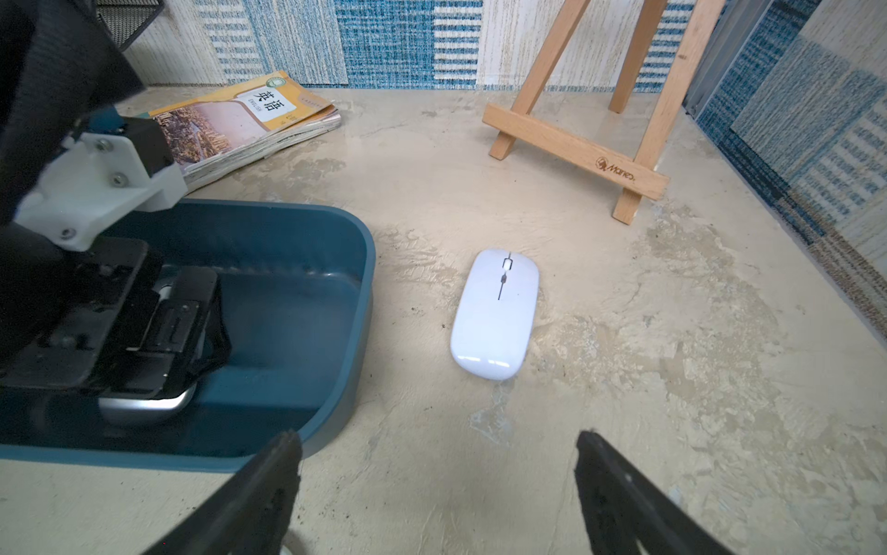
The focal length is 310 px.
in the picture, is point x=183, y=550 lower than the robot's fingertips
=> Yes
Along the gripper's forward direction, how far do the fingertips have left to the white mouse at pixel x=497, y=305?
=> Approximately 0.143 m
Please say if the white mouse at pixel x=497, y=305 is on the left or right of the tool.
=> Right
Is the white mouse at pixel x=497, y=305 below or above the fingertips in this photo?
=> Above
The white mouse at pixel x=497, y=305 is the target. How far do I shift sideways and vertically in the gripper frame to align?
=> Right 0.044 m, down 0.039 m
